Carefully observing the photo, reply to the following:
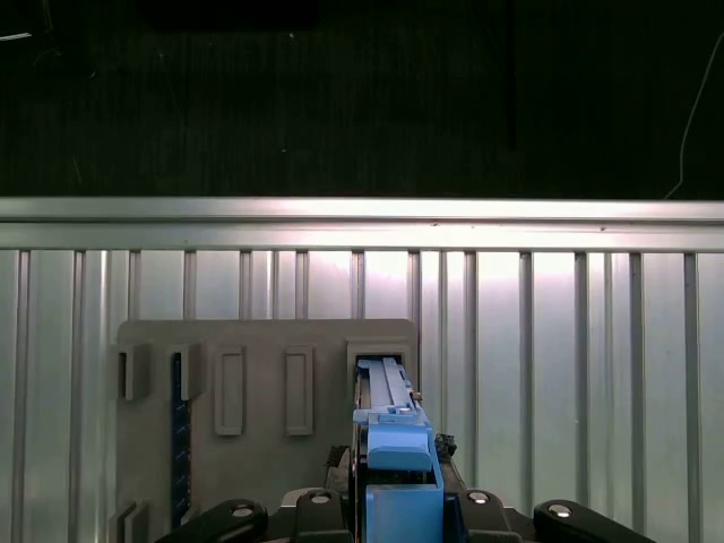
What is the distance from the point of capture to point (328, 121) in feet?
3.659

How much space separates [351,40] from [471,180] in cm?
46.6

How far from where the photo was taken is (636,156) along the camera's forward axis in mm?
1120

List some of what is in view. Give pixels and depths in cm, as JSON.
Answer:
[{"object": "disk", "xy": [390, 436], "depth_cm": 13.6}]

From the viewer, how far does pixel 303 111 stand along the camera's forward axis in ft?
3.665

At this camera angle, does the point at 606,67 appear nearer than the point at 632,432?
No

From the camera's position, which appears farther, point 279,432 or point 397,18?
point 397,18

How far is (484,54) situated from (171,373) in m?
1.135

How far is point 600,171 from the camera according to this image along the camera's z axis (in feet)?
3.656

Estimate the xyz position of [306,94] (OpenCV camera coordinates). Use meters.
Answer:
(-0.137, -0.460, 1.119)

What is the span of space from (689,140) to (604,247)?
1096 millimetres

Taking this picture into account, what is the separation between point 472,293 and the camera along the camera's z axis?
0.317 m

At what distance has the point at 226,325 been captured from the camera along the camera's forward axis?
0.305 m

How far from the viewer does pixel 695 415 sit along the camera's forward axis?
315mm

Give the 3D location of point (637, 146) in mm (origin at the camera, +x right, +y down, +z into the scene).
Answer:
(699, -332, 1121)

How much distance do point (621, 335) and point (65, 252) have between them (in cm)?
39.9

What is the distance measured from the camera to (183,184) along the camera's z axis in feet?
3.654
